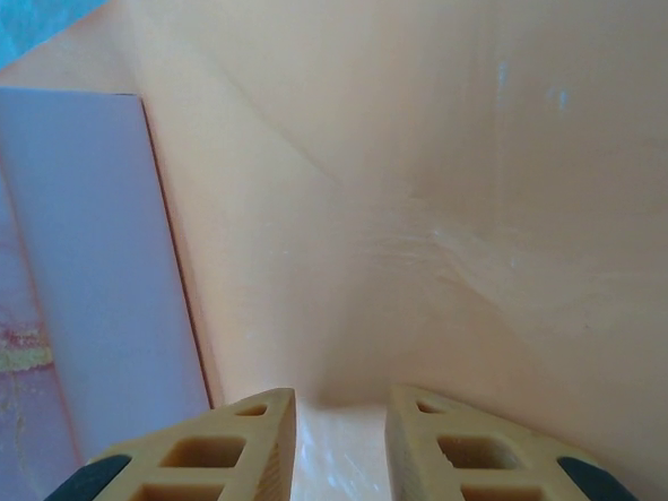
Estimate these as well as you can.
Distance between the spot at (261, 88) and the box at (86, 261) please
[cm] No need to be exact. Just the number.
6
Does the box at (86, 261) appear closer to the camera than the spot at (102, 51) in this picture? (Y/N)
Y
What's the camera depth reading for the spot at (51, 372), in cm? No need to be exact. Just the number.
10
